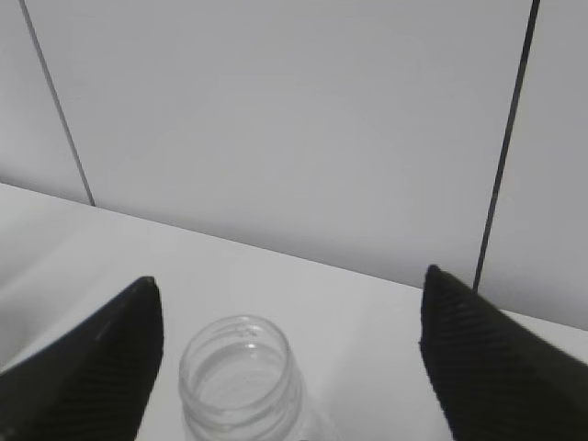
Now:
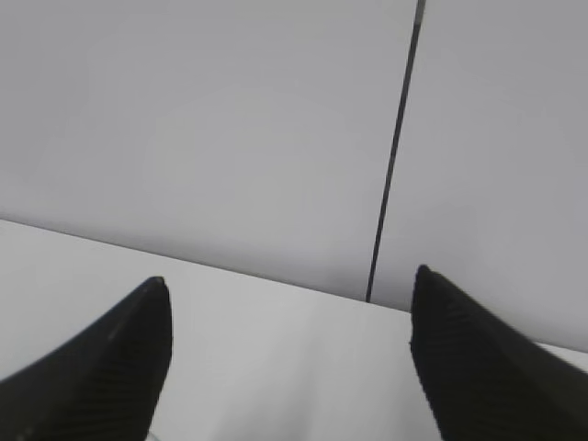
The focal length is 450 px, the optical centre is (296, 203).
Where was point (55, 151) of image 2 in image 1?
[161, 140]
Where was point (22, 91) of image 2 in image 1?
[137, 79]
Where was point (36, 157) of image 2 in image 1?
[143, 148]
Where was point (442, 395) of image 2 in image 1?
on the gripper
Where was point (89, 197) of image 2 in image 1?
[188, 189]
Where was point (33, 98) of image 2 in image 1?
[146, 86]
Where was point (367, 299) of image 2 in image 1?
hidden
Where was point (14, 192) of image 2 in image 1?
[119, 186]
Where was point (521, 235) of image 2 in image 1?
out of view
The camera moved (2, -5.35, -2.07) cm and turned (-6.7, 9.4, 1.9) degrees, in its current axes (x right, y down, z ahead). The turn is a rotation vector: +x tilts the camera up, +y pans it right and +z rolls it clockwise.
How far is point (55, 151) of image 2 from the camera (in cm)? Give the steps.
Same point in image 1: (161, 140)
Lens distortion: small
Without the rotation = (161, 140) rotated by (6.7, -9.4, -1.9) degrees = (68, 85)
Disparity in y = 85 − 151 = -66 px
Pixels from centre = 85 − 203 = -118 px
Depth = (focal length × move down − pixels from centre × move ahead) / disparity = (450 × (-5.35) − (-118) × (-2.07)) / (-66) = (-2407.5 − 244.26) / (-66) = -2651.76 / (-66) = 40.2 cm
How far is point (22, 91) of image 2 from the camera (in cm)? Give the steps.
Same point in image 1: (137, 79)
Lens distortion: small
Without the rotation = (137, 79) rotated by (6.7, -9.4, -1.9) degrees = (33, 15)
Disparity in y = 15 − 91 = -76 px
Pixels from centre = 15 − 203 = -188 px
Depth = (focal length × move down − pixels from centre × move ahead) / disparity = (450 × (-5.35) − (-188) × (-2.07)) / (-76) = (-2407.5 − 389.16) / (-76) = -2796.66 / (-76) = 36.8 cm
